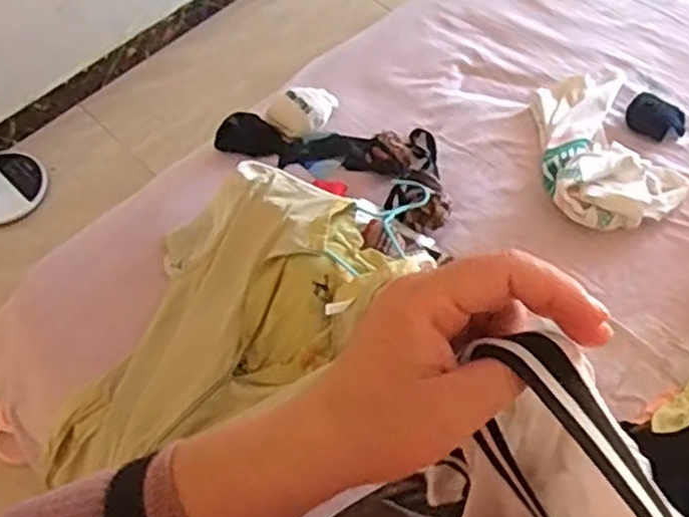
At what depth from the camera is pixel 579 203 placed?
102.9 cm

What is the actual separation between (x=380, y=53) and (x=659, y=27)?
483 millimetres

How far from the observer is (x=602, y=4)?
1.292 metres

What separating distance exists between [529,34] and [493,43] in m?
0.065

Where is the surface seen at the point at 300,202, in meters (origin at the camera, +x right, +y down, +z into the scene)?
(-0.058, -0.076, 1.019)

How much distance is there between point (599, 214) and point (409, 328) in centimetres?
83.0

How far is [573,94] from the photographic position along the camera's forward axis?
3.862 ft

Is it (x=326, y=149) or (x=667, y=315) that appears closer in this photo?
(x=667, y=315)

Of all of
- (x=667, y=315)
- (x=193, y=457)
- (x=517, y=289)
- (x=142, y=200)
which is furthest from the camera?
(x=142, y=200)

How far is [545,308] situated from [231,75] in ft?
5.750

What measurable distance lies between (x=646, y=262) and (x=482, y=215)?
0.811 feet

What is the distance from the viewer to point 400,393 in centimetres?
29.0

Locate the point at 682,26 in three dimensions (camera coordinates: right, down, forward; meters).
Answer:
(0.582, -0.398, 1.249)

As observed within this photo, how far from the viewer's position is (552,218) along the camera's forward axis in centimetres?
109.0

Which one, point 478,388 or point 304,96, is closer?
point 478,388

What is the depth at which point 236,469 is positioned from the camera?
0.310 metres

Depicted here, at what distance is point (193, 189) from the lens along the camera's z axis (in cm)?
114.0

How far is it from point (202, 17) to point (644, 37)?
1.146 metres

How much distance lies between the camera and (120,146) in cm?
178.2

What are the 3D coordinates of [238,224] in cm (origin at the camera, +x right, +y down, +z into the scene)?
(-14.4, -4.6, 102.4)

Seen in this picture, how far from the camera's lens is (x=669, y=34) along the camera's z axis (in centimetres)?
124.4

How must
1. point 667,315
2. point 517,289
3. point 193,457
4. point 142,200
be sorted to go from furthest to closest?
point 142,200, point 667,315, point 193,457, point 517,289

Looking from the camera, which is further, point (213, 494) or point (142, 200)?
point (142, 200)
